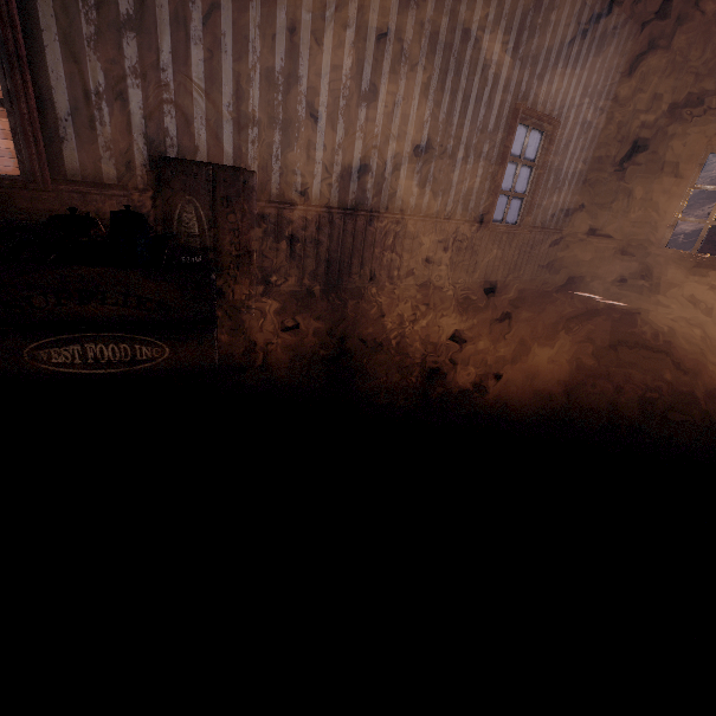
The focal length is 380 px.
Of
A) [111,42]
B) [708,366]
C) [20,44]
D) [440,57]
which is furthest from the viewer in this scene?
[440,57]

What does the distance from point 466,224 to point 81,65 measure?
4.32 metres

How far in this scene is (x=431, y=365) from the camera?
2.79 meters

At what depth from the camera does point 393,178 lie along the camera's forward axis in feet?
14.2

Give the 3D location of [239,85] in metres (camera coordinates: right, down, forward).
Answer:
(-0.96, -2.21, 3.11)

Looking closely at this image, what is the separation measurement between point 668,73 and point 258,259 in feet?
21.4

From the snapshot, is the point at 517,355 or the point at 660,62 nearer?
the point at 517,355

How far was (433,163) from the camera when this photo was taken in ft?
15.0

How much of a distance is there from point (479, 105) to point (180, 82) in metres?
3.43

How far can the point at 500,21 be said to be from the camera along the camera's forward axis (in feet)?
14.1

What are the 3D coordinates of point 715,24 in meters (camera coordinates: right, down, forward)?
(4.72, -4.42, 5.11)

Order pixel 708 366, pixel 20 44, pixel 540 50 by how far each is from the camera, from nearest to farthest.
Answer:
pixel 20 44
pixel 708 366
pixel 540 50

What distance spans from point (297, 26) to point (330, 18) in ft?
1.11

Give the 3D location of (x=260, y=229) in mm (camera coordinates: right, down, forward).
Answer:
(-928, -1239, 3638)

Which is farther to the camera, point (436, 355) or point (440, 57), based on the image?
point (440, 57)

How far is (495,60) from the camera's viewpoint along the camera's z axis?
4479mm

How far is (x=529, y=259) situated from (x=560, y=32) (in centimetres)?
297

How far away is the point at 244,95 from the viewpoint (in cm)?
315

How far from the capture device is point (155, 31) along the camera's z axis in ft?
8.81

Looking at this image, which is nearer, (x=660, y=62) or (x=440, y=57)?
(x=440, y=57)

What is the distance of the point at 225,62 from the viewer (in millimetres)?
2987

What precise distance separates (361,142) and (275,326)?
88.2 inches

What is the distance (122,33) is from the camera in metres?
2.59
